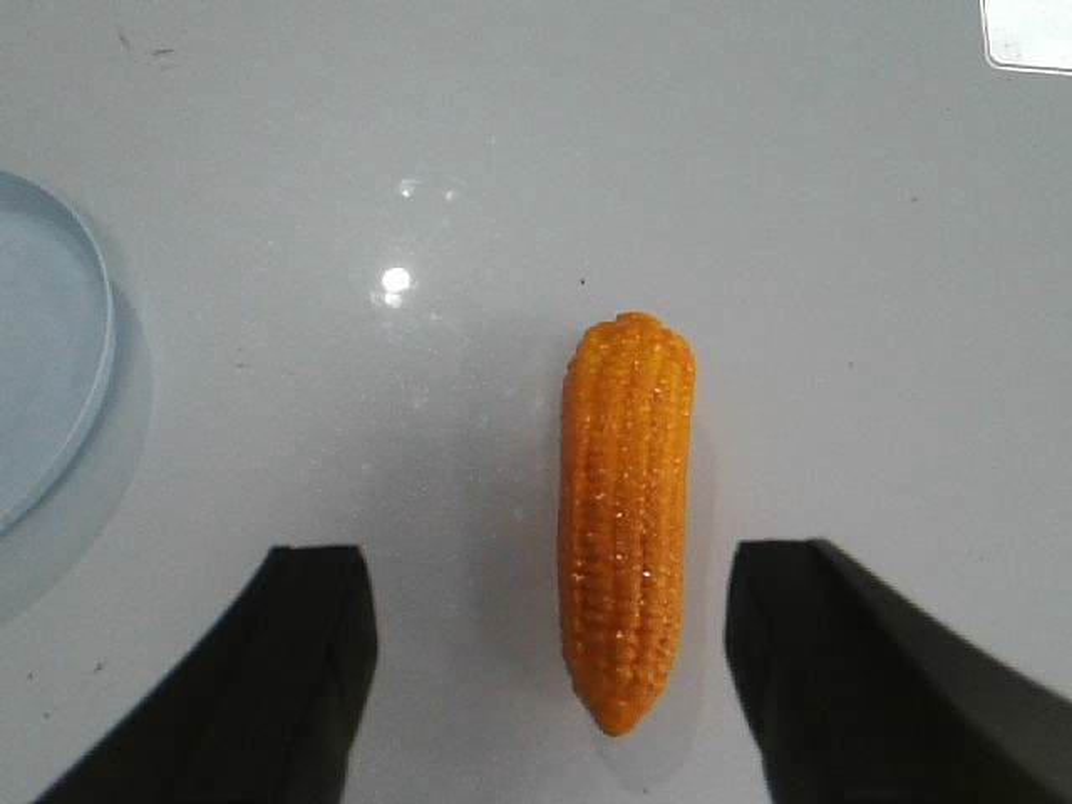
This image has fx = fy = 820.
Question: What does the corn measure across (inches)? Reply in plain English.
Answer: Something like 1.5 in.

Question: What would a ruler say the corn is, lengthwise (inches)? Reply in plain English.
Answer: I make the corn about 5.4 in.

